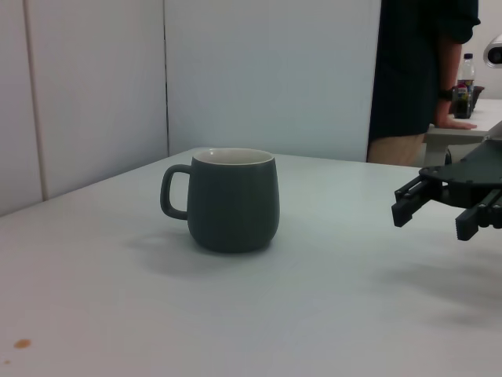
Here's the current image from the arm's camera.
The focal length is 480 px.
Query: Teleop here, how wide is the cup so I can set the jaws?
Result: 4.8 inches
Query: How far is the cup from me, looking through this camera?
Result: 17.5 inches
